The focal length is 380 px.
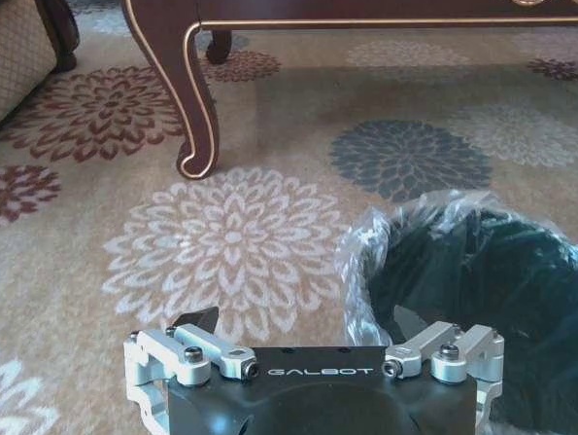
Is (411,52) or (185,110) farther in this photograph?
(411,52)

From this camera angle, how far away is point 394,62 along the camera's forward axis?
4.527 ft

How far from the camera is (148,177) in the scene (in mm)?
840

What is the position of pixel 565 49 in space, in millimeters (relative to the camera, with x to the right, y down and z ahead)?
(1092, -663, 1517)

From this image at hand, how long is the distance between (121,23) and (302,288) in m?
1.636

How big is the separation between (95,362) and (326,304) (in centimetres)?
33.9

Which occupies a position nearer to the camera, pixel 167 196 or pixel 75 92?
pixel 167 196

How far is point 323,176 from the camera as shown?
2.798 feet

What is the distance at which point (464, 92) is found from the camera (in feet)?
3.927

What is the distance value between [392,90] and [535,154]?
453 mm

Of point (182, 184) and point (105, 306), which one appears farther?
point (182, 184)

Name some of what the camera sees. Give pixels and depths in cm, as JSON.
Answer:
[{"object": "bin", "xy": [481, 299], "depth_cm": 40.8}, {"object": "table", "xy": [185, 85], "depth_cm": 70.7}]

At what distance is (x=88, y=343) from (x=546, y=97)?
53.75 inches

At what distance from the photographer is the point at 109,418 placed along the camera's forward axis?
1.512 ft

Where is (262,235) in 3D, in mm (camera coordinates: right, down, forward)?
(-48, 34, 708)

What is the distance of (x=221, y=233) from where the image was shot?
2.340 ft

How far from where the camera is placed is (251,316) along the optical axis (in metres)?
0.575

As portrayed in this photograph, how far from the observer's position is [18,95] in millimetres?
992
